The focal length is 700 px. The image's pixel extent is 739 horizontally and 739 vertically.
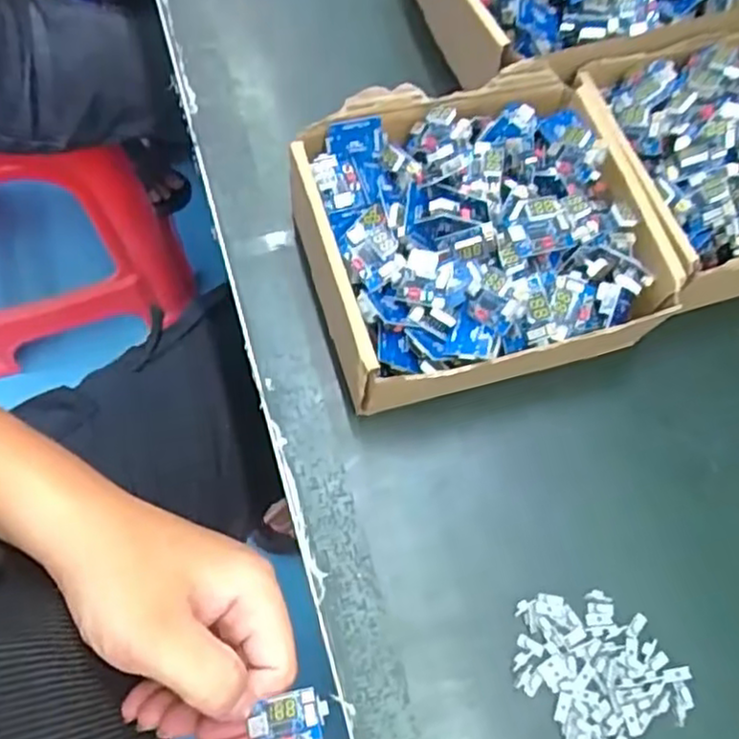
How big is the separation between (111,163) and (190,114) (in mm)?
662

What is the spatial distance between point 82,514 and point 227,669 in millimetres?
91

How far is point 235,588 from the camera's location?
11.85 inches

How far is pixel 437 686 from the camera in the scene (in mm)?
306

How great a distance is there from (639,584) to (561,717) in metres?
0.071

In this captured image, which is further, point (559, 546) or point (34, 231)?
point (34, 231)

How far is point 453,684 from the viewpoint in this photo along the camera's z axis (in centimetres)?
30.7

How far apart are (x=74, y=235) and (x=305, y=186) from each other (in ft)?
3.954

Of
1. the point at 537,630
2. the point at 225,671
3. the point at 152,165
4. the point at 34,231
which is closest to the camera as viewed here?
the point at 225,671

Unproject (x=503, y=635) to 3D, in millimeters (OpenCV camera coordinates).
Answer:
(60, 119, 314)

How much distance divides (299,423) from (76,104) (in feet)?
2.031

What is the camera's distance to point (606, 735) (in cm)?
29.9

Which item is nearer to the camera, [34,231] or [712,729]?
[712,729]

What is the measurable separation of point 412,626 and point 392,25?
0.391 m

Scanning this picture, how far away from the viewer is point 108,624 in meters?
0.283

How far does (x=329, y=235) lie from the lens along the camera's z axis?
341 millimetres

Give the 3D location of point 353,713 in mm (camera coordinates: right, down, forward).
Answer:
(-7, 146, 298)

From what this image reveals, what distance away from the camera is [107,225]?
1041 mm

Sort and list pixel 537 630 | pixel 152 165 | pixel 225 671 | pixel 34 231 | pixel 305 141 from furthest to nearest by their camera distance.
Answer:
pixel 34 231, pixel 152 165, pixel 305 141, pixel 537 630, pixel 225 671

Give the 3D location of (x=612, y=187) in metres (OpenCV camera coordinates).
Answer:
(0.127, -0.095, 0.367)

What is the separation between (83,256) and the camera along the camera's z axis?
1432 mm

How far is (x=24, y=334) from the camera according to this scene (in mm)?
1098
